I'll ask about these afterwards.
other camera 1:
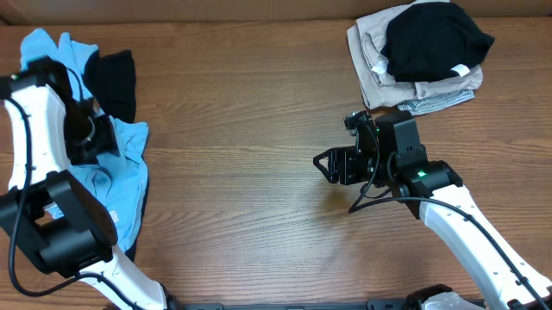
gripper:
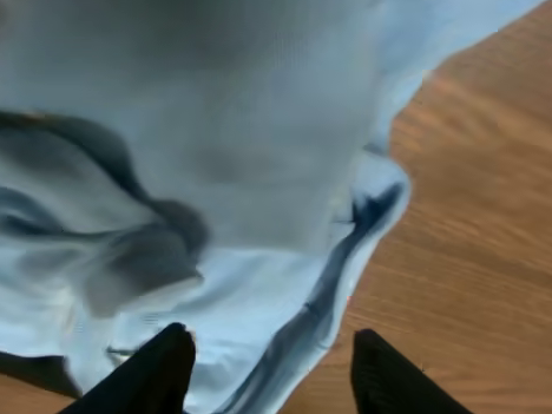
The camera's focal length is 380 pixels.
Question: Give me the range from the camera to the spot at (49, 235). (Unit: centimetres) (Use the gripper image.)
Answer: 14.6

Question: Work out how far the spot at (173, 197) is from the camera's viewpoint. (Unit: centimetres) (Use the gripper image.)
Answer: 15.5

